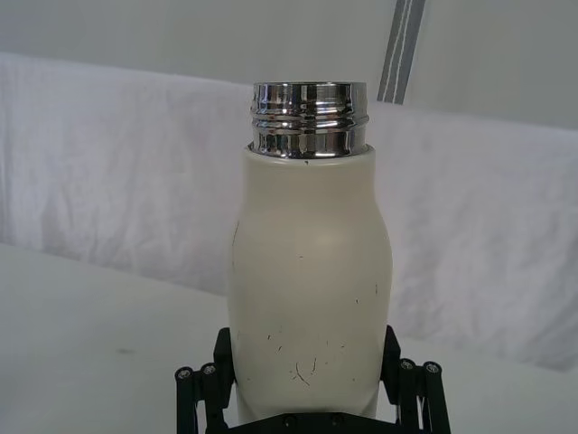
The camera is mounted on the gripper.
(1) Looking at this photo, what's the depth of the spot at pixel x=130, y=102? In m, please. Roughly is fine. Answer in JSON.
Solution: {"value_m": 0.55}
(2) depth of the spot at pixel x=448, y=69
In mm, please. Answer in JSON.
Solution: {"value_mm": 643}
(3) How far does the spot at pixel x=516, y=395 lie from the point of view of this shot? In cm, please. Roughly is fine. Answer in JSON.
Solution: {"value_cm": 41}
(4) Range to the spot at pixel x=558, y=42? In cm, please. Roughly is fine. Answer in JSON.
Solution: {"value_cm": 60}
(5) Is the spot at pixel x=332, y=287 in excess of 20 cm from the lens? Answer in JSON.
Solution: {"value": false}
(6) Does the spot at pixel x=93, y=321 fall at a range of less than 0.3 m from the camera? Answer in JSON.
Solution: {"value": false}
